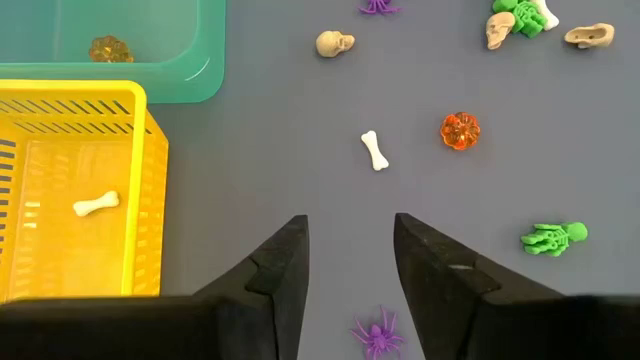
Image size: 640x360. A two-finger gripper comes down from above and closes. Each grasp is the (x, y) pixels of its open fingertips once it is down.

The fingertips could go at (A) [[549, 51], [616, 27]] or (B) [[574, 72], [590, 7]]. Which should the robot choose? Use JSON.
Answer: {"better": "B", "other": "slips"}

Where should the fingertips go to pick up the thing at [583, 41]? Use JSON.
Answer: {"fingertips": [[582, 17], [584, 63]]}

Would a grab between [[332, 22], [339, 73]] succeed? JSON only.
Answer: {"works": true}

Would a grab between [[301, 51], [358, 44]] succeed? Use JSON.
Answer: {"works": false, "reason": "slips"}

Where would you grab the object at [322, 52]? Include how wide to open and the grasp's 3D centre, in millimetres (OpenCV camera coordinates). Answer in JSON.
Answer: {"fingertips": [[326, 8], [335, 89]], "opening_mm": 58, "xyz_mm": [9, -86, 213]}

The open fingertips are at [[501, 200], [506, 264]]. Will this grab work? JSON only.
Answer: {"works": false, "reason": "misses"}

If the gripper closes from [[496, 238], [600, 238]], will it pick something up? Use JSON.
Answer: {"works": false, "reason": "slips"}

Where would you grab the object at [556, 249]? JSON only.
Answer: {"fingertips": [[544, 185], [552, 293]]}

